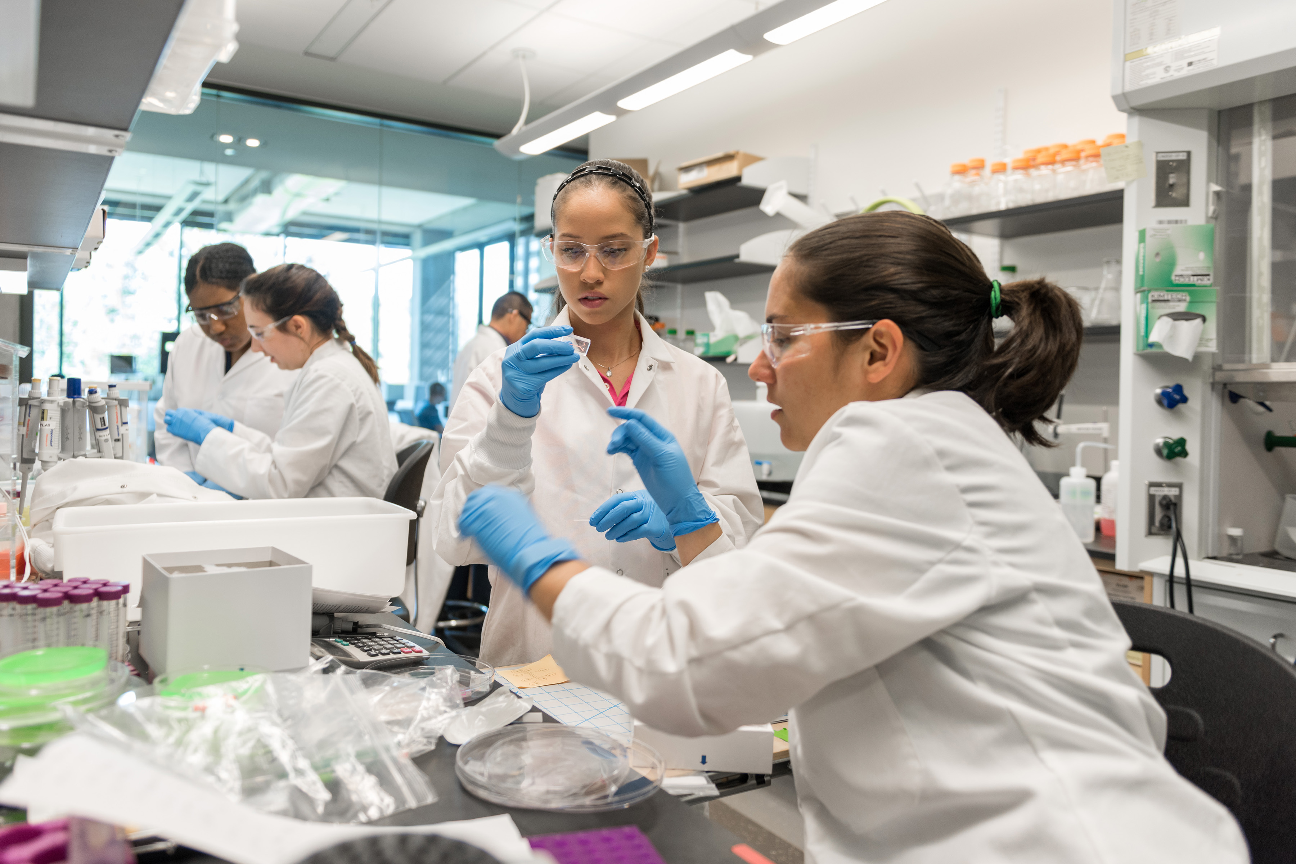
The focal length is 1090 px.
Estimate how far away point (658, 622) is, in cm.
77.8
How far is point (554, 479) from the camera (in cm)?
138.2
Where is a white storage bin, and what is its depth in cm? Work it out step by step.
Position in the image: (278, 523)
Edges: (54, 536), (407, 541)
Apparent size = √((407 − 54)² + (541 − 536)²) = 353 px
True size ≈ 38.5 cm
Distance = focal length × true size ÷ apparent size = 1090 × 38.5 ÷ 353 = 118.9 cm
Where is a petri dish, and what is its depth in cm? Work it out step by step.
Position in the image: (559, 770)
Edges: (455, 762), (662, 775)
Apparent size = √((662 − 455)² + (775 − 762)²) = 207 px
True size ≈ 16.2 cm
Distance = focal length × true size ÷ apparent size = 1090 × 16.2 ÷ 207 = 85.3 cm
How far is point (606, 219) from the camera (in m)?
1.34
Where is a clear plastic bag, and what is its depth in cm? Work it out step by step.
Position in the image: (278, 742)
Edges: (73, 714), (425, 776)
Apparent size = √((425 − 73)² + (776 − 714)²) = 357 px
True size ≈ 26.0 cm
Distance = focal length × true size ÷ apparent size = 1090 × 26.0 ÷ 357 = 79.4 cm
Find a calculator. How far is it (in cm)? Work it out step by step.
Position in the image: (368, 649)
Edges: (311, 645), (427, 654)
Apparent size = √((427 − 311)² + (654 − 645)²) = 116 px
True size ≈ 11.8 cm
Distance = focal length × true size ÷ apparent size = 1090 × 11.8 ÷ 116 = 110.9 cm
